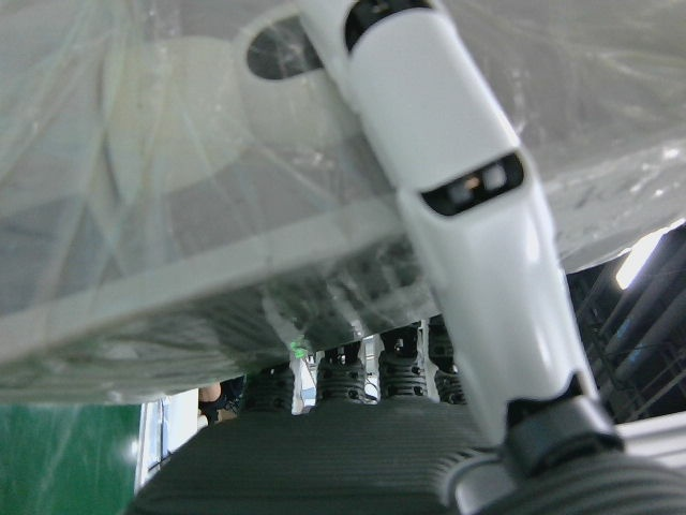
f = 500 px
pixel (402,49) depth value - 76mm
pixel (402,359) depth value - 174mm
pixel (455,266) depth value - 74mm
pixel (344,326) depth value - 130mm
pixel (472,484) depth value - 75mm
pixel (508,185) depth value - 72mm
